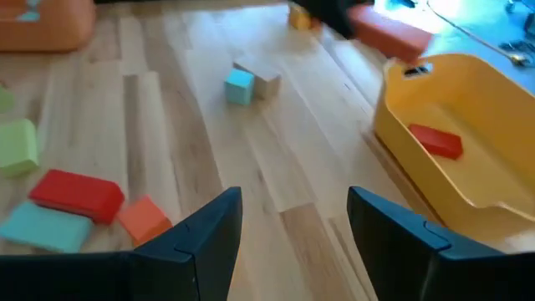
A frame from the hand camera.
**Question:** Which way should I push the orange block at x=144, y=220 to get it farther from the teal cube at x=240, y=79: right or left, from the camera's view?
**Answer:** left

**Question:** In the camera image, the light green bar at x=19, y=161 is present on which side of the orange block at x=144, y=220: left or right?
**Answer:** left

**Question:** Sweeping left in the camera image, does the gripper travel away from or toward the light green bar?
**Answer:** toward

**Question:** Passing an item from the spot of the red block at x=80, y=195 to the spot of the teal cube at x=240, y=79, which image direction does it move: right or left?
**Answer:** right

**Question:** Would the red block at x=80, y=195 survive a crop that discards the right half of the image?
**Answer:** yes

